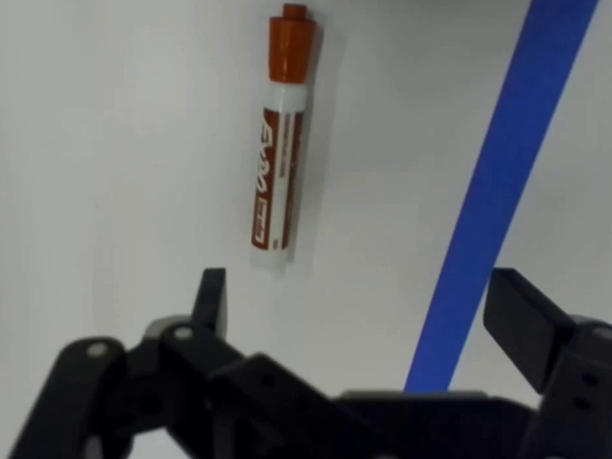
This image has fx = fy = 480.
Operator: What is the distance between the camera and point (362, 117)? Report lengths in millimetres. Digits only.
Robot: 210
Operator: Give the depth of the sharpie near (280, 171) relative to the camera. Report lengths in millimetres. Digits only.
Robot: 211
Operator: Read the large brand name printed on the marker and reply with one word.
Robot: Expo
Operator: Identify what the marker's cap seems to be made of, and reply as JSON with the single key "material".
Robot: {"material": "plastic"}
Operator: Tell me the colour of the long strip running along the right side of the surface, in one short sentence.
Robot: The strip is blue.
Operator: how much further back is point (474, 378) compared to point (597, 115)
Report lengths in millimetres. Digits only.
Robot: 63
